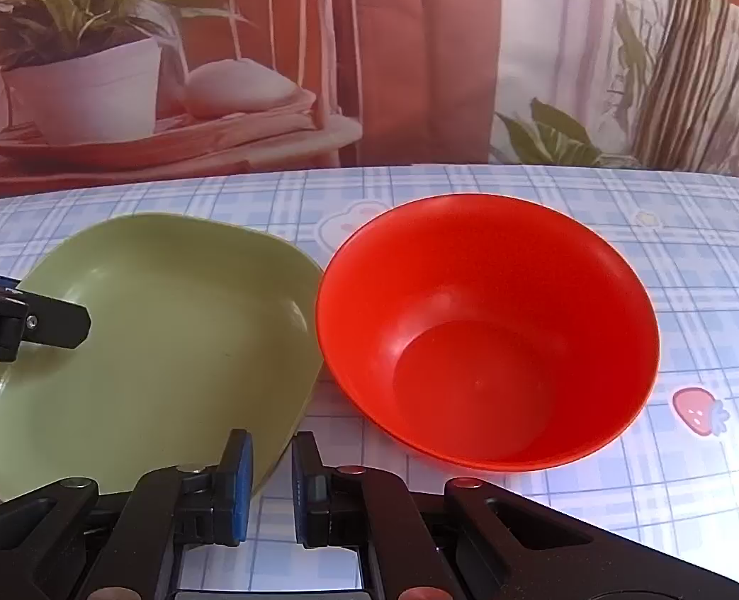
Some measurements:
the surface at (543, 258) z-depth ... 21 centimetres
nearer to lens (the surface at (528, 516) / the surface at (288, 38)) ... the surface at (528, 516)
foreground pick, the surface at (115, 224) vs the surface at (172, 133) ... the surface at (115, 224)
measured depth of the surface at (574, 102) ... 41 centimetres
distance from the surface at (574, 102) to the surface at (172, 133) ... 34 centimetres
